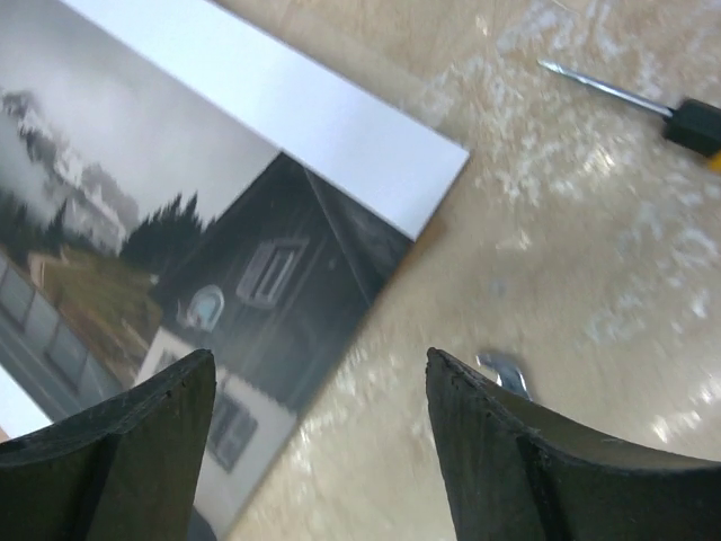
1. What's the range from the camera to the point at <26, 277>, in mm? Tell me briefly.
Close to 289 mm.
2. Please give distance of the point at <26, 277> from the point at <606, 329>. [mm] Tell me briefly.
Approximately 315 mm.
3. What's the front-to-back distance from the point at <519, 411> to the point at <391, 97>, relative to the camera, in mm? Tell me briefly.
About 101 mm.
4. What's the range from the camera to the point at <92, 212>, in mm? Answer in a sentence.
The depth is 261 mm.
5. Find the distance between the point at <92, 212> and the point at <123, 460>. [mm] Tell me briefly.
Somewhere around 222 mm.
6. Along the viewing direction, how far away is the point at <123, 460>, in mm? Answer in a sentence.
The camera is 78 mm from the point at <123, 460>.
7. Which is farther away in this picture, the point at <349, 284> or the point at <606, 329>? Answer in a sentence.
The point at <349, 284> is the farther one.
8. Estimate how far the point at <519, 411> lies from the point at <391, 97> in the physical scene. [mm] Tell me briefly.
Roughly 140 mm.
